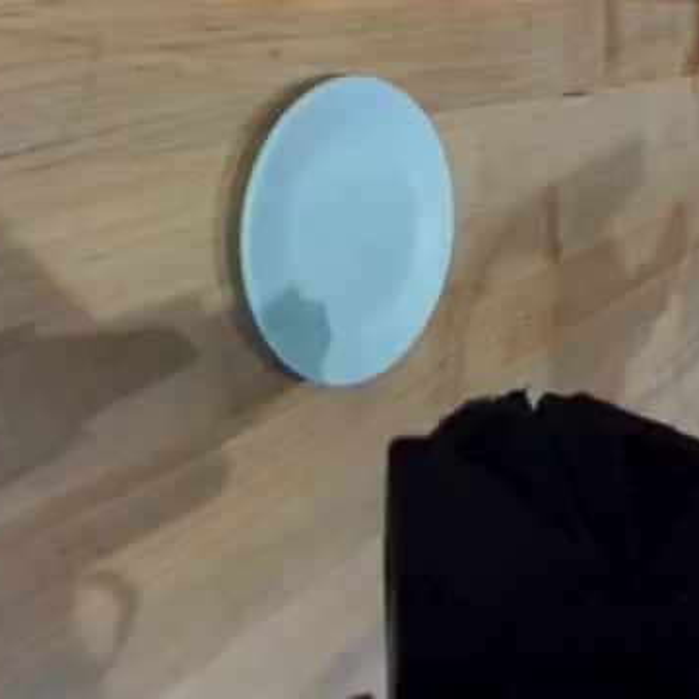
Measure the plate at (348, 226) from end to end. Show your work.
Real span ≈ 11.3 cm
Edge pixels: (338, 76), (338, 385)
Apparent span = 385 - 76 = 309 px
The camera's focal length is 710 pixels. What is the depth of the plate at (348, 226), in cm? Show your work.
Distance from the camera = focal length · real span / apparent span = 710 · 11.3 / 309 = 26.0 cm
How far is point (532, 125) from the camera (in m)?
0.36
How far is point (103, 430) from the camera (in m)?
0.21
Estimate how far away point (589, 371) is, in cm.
47.1
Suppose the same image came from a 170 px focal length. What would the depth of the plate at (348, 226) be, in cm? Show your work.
Distance from the camera = focal length · real span / apparent span = 170 · 11.3 / 309 = 6.2 cm
